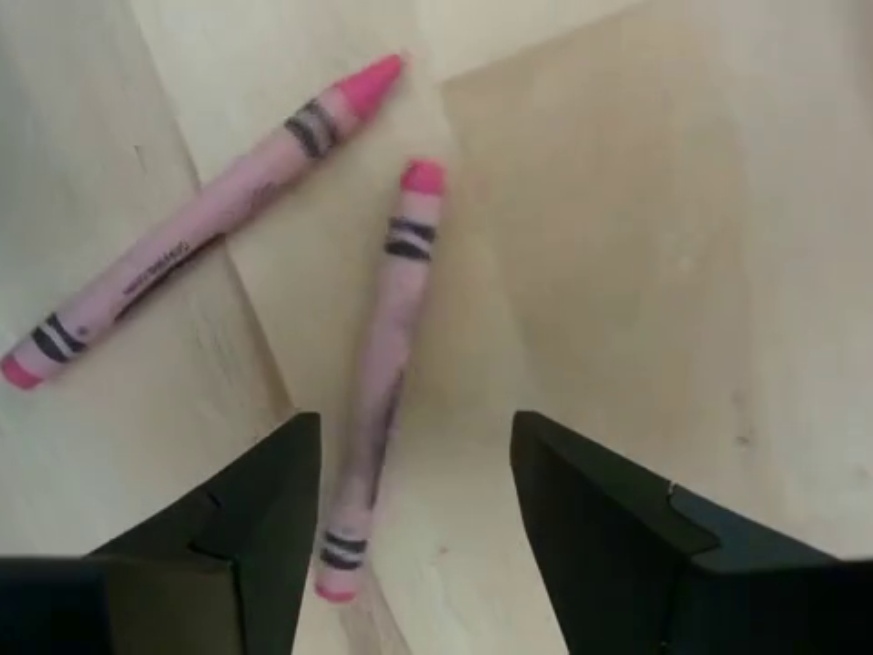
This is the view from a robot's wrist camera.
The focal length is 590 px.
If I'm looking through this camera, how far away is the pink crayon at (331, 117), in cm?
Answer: Roughly 9.8 centimetres.
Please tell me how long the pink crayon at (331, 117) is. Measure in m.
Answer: Best guess, 0.092 metres.
